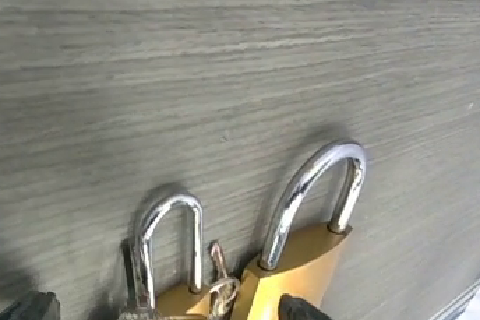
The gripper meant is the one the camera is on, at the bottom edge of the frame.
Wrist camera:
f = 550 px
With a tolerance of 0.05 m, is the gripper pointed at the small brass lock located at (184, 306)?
yes

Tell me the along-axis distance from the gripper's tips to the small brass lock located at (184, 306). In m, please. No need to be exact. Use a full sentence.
The approach depth from the fingertips to the small brass lock located at (184, 306) is about 0.02 m.

